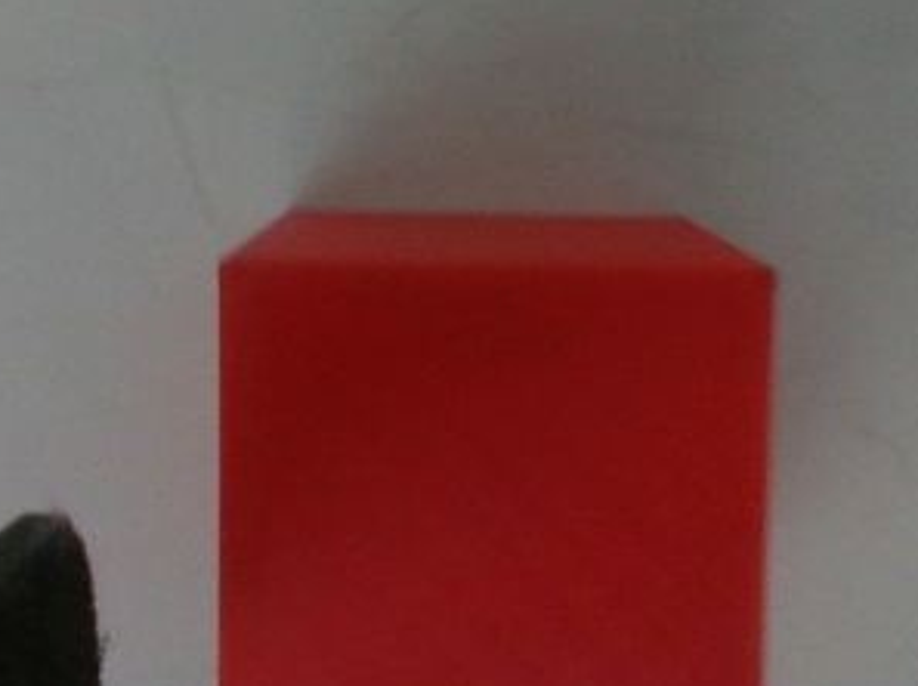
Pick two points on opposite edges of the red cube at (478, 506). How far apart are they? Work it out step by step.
Real size ≈ 5.2 cm
Endpoints: (224, 506), (765, 506)
Size in pixels = 765 - 224 = 541 px
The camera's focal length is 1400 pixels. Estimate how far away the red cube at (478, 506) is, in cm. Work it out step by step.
Distance from the camera = focal length * real size / size in pixels = 1400 * 5.2 / 541 = 13.5 cm
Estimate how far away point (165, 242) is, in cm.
17.0
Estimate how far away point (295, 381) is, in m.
0.131
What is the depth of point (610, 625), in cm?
13.3
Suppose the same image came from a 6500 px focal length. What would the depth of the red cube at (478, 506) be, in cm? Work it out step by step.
Distance from the camera = focal length * real size / size in pixels = 6500 * 5.2 / 541 = 62.5 cm
